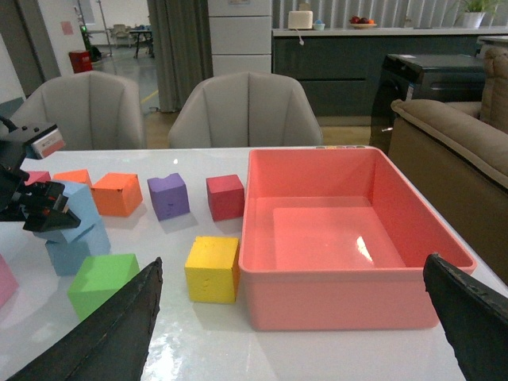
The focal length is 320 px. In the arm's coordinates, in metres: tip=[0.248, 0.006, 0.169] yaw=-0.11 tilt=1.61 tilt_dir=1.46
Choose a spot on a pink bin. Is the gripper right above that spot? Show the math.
Pink bin: at (333, 278)
Going straight down, the gripper lands: below the image
Error right in the image: about 0.069 m
Error up in the image: about 0.170 m
Image right, in the arm's axes = (cos(yaw), sin(yaw)) = (cos(-0.11), sin(-0.11)) = (0.994, -0.110)
Image up, in the arm's axes = (-sin(yaw), cos(yaw)) = (0.110, 0.994)
Move = error right * image right + error up * image up = 0.069 * (0.994, -0.110) + 0.170 * (0.110, 0.994) = (0.087, 0.161) m
New position = tip + move = (0.248, 0.006) + (0.087, 0.161) = (0.335, 0.167) m
Length of the move = sqrt(0.087^2 + 0.161^2) = 0.183 m
Lined up (within 0.02 m)? 0.183 >= 0.02, so no
